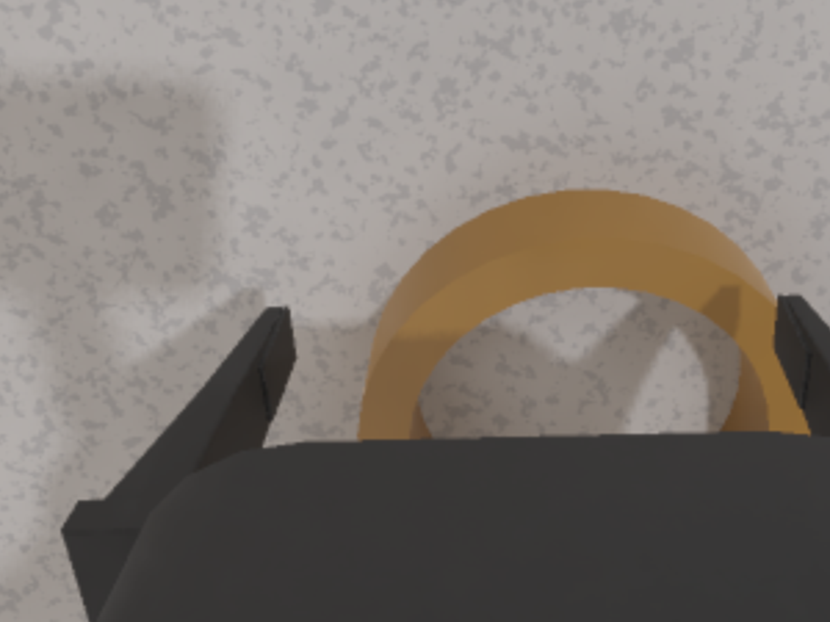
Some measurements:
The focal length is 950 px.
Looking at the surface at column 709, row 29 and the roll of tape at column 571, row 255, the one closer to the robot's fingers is the roll of tape.
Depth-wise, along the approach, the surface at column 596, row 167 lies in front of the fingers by 4.1 cm.
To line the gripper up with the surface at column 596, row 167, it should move 1.4 cm right and 1.4 cm up.
